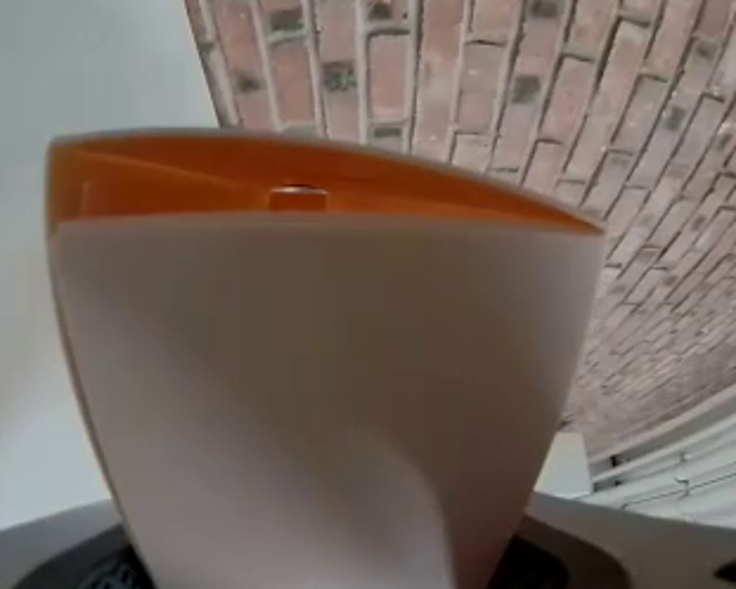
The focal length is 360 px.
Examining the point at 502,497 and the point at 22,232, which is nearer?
the point at 502,497

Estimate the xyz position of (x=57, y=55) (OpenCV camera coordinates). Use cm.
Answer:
(-22.3, -18.6, 17.9)

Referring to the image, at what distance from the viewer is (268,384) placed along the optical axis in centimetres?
4.9

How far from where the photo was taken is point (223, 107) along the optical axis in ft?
1.423

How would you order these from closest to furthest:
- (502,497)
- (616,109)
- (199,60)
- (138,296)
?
(138,296), (502,497), (199,60), (616,109)

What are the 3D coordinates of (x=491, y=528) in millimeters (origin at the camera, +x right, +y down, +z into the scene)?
(29, 52, 71)

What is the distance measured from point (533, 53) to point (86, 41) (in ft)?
1.534

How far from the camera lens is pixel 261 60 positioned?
1.270 feet

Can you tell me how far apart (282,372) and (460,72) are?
1.555 feet

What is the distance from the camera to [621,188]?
0.527 m

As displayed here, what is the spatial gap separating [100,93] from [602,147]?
618mm

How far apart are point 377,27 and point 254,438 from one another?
45.6 centimetres

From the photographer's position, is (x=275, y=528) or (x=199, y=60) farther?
(x=199, y=60)

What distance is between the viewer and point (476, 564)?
73 mm

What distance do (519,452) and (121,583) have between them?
90 mm

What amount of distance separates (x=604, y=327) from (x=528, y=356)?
99.2 centimetres

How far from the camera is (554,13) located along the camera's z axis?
33.6 centimetres

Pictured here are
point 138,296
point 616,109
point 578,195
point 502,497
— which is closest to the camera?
point 138,296

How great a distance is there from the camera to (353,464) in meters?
0.056

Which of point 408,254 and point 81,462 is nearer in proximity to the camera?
point 408,254

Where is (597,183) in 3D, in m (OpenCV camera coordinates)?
(0.367, -0.177, 0.523)

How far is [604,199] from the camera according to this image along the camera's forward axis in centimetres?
54.9

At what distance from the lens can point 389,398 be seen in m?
0.055
